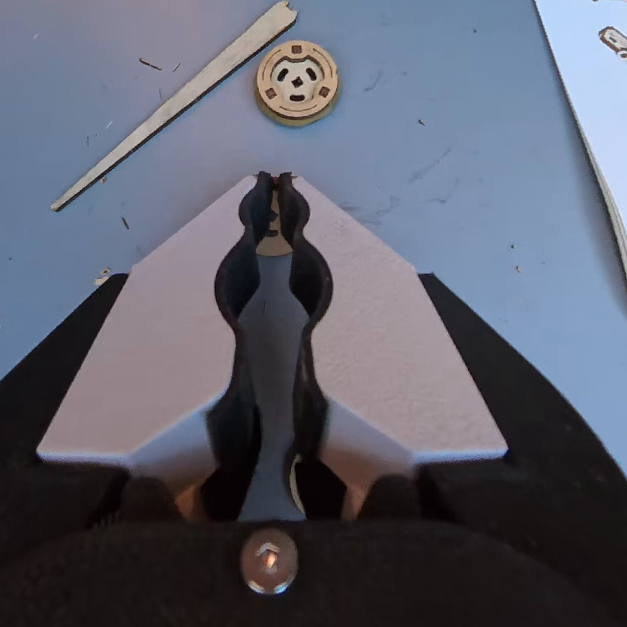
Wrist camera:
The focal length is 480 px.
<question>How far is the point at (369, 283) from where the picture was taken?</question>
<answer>roughly 9.5 cm</answer>
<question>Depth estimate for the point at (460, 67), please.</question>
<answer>roughly 15.3 cm</answer>
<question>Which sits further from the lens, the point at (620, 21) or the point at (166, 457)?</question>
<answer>the point at (620, 21)</answer>
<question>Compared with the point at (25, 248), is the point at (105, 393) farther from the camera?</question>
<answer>no</answer>
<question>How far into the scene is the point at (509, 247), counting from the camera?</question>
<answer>roughly 15.6 cm</answer>
